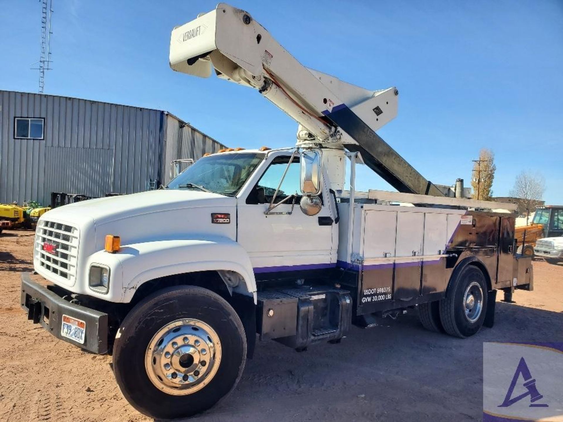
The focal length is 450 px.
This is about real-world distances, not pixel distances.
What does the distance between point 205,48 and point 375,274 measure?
3.21 metres

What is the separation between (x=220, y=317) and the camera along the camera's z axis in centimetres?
382

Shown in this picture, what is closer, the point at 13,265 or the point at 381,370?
the point at 381,370

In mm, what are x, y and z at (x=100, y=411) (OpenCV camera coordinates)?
(-1532, 1695, 3803)

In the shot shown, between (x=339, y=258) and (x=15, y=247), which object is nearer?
(x=339, y=258)

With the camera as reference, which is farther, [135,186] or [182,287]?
[135,186]

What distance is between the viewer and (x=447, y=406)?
4.30 meters

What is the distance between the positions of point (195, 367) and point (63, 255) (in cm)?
152

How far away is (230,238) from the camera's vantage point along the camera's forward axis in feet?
14.0

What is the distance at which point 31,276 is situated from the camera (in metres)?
4.79

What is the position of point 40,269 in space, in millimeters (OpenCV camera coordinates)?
(-2374, 573, 4426)

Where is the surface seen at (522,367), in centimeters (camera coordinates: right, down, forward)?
(298, 194, 557)

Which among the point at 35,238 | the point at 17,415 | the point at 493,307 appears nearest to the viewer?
the point at 17,415

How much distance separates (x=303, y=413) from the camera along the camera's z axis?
397 cm

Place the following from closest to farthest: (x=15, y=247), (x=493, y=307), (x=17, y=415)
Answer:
1. (x=17, y=415)
2. (x=493, y=307)
3. (x=15, y=247)

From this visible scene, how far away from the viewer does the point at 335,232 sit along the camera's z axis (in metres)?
5.27

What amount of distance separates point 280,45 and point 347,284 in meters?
2.89

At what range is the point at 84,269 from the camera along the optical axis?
3.62 meters

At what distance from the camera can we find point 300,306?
4.55m

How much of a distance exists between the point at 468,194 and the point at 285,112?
3.89 meters

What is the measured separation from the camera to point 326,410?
4.07 metres

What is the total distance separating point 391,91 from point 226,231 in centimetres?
412

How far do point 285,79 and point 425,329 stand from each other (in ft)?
14.7
